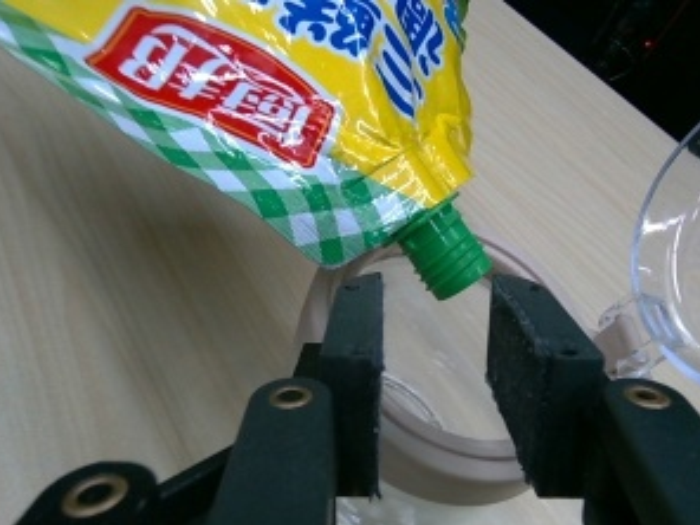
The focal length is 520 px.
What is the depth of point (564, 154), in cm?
41.0
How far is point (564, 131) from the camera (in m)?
0.437
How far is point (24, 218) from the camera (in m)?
0.216
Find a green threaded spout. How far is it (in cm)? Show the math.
Position in the image: (441, 254)
Edge pixels: (417, 270), (471, 232)
Apparent size = √((471 - 417)² + (270 - 232)²) = 66 px
Real size ≈ 1.4 cm
Depth = focal length · real size / apparent size = 520 · 1.4 / 66 = 11.0 cm
